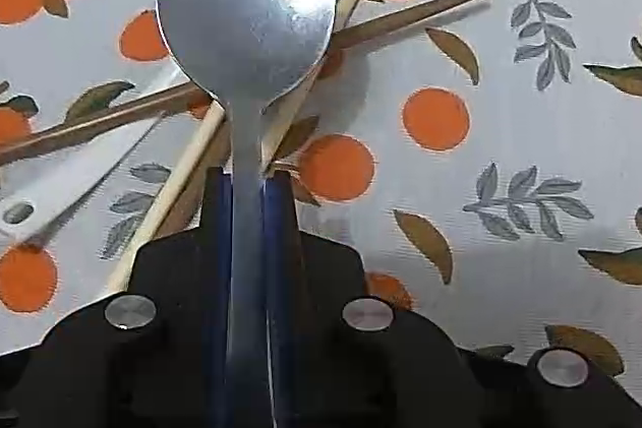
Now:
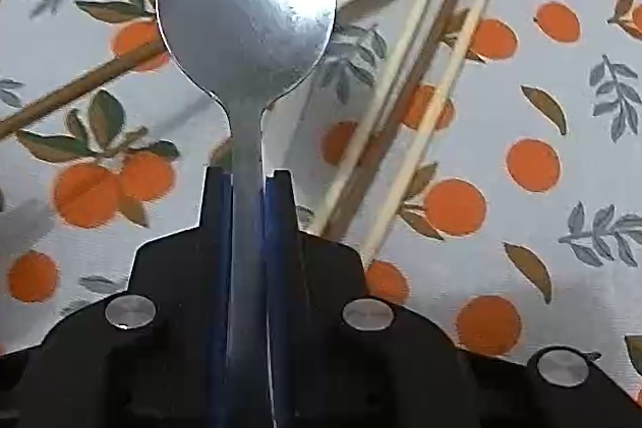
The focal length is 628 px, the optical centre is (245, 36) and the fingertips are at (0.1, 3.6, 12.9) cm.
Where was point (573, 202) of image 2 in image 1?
[484, 163]
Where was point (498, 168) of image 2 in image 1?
[391, 122]
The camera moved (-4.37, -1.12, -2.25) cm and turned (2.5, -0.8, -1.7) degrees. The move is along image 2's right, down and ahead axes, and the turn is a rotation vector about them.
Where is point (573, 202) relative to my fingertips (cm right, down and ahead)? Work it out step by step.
Same point in image 1: (484, 163)
Lens distortion: too large to triangulate
Estimated depth ≈ 19.5 cm
Right of the camera ≈ 11.6 cm
Down from the camera ≈ 5.9 cm
Offset = (right, down, depth) - fingertips = (11.6, 5.9, 19.5) - (0.1, 3.6, 12.9) = (11.5, 2.3, 6.6) cm
Would the fingertips close on that exact spot? no
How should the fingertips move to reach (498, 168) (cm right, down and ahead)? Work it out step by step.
Same point in image 1: (391, 122)
Lens distortion: too large to triangulate
Estimated depth ≈ 20.7 cm
Right of the camera ≈ 9.0 cm
Down from the camera ≈ 4.7 cm
Offset = (right, down, depth) - fingertips = (9.0, 4.7, 20.7) - (0.1, 3.6, 12.9) = (8.9, 1.1, 7.8) cm
Would the fingertips close on that exact spot? no
